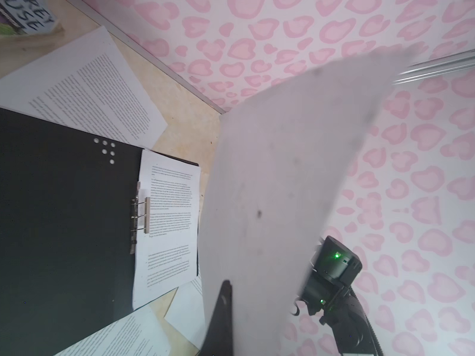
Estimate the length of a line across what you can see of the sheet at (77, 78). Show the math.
Physical size ~ 17.0 cm
Opposite edges: (64, 125), (91, 31)
Size in the image = sqrt((91 - 64)**2 + (125 - 31)**2) = 98 px
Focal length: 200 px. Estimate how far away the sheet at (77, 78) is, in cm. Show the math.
Distance from the camera = focal length * physical size / size in the image = 200 * 17.0 / 98 = 34.7 cm
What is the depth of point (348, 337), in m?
0.324
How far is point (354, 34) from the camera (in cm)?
46.6
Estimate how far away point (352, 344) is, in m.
0.320
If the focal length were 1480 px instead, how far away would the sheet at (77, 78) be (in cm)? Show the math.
Distance from the camera = focal length * physical size / size in the image = 1480 * 17.0 / 98 = 256.7 cm
